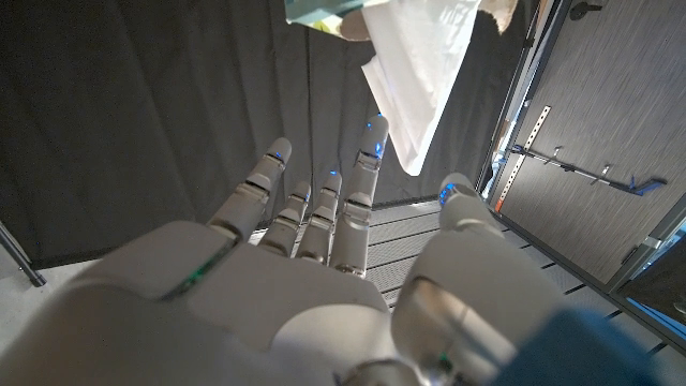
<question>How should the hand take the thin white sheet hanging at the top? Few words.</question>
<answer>Pinch gently, pull slowly</answer>
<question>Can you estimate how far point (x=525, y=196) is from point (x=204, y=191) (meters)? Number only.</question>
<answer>2.222</answer>
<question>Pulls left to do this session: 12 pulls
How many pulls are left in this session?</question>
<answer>There are 12 pulls left in this session.</answer>
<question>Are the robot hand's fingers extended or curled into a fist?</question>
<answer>The fingers are extended, not curled into a fist.</answer>
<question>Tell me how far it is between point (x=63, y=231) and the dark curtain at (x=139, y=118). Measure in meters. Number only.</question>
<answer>0.354</answer>
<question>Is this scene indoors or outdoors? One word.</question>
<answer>Indoors</answer>
